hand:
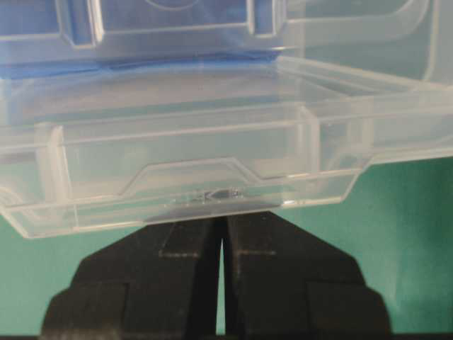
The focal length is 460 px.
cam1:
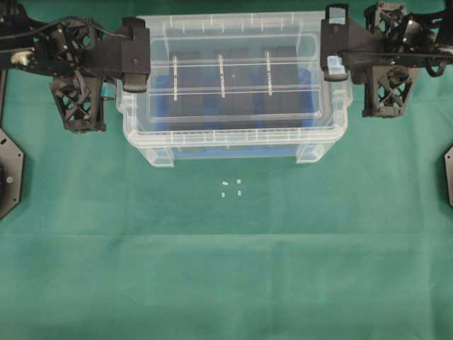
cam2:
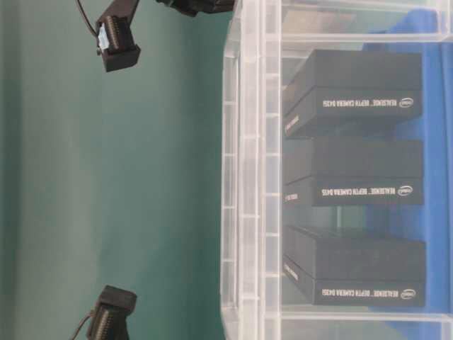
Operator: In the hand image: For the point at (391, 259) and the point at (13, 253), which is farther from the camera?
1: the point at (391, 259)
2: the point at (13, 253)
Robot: 1
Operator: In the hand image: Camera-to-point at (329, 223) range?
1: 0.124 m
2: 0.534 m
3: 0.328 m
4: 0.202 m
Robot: 3
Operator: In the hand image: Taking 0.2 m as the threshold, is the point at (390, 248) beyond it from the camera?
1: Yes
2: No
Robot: 1
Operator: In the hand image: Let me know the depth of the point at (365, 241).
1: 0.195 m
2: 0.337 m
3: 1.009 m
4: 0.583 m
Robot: 2
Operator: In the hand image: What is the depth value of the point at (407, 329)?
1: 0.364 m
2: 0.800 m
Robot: 1
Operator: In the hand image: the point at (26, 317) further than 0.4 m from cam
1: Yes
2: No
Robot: 2
